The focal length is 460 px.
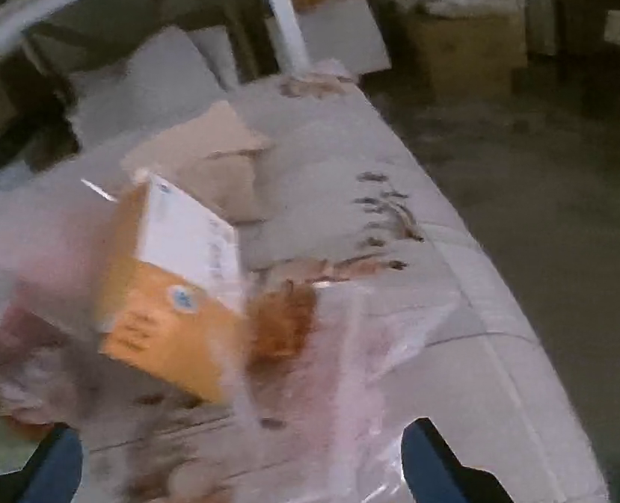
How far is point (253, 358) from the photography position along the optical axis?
0.23 meters

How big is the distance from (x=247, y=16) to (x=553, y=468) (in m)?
1.52

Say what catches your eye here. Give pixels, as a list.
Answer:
- thin clear bag [346,387]

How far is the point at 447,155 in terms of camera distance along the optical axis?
1.17m

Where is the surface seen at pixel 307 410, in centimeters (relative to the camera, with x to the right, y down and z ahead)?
(0.0, 7.3, 20.3)

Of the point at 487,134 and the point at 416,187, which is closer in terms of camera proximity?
the point at 416,187

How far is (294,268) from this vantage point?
274mm

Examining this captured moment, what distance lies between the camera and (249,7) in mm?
1397

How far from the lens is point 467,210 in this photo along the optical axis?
99.9 centimetres

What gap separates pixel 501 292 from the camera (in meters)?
0.24

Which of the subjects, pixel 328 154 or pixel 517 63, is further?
pixel 517 63

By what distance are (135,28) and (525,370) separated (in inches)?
65.95

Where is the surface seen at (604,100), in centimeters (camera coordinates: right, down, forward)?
(96.2, -51.1, 120.9)

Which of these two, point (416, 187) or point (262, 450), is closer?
point (262, 450)

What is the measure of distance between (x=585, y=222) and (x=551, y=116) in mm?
494

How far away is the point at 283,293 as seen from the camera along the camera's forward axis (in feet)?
0.86

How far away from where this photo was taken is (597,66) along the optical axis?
1.18m

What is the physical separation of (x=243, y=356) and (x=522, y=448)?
0.470 ft
